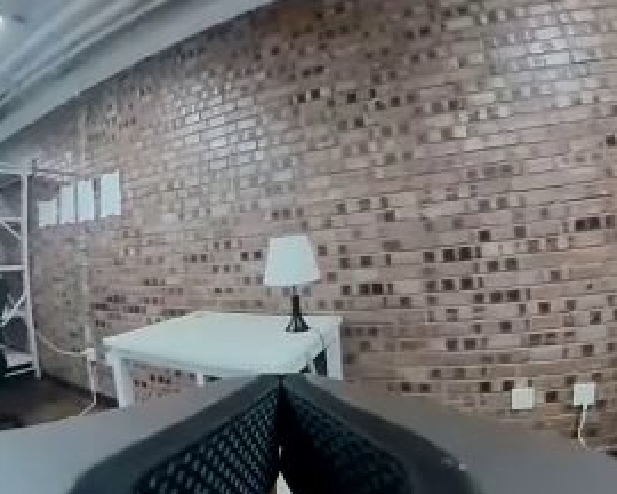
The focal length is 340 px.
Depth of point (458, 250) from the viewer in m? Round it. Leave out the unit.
1.3

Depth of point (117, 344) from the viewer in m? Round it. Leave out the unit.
1.3

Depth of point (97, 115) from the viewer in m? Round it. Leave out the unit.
2.1

